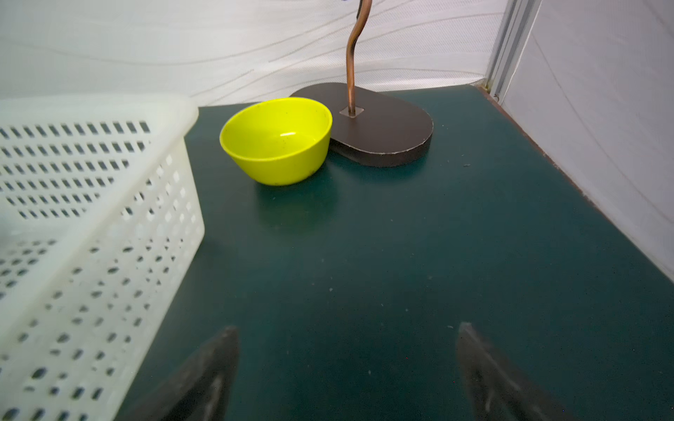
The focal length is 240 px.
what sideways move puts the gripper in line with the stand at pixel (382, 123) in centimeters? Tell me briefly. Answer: Something like 4.6 centimeters right.
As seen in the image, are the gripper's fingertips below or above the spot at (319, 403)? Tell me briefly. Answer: The gripper's fingertips appear above the spot at (319, 403) in the image.
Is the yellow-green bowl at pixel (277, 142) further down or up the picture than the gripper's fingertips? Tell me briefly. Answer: The yellow-green bowl at pixel (277, 142) is further up in the picture.
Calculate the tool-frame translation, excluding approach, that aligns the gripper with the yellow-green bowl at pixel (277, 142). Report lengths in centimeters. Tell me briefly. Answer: The gripper should go 8.8 centimeters left and 2.2 centimeters up.
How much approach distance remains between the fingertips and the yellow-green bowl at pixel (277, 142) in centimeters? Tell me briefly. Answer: It's 23.6 centimeters.
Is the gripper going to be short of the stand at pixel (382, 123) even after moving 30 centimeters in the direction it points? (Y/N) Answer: N
